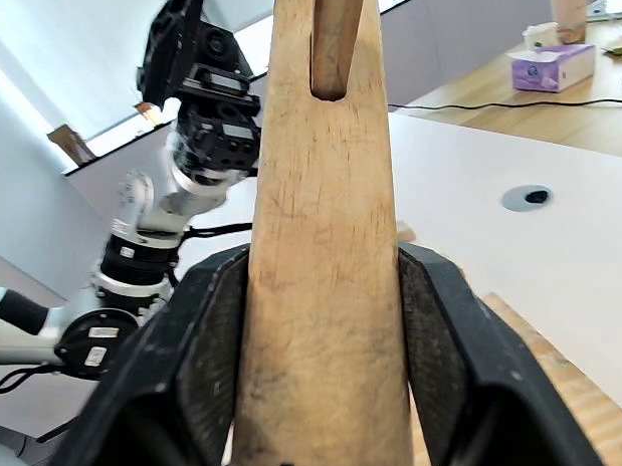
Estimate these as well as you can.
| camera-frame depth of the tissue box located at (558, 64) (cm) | 59.5 |
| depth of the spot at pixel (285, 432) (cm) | 6.7 |
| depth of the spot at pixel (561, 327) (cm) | 26.2 |
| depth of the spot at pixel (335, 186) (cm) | 9.0 |
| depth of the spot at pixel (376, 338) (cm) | 7.5 |
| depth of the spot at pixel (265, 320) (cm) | 7.6 |
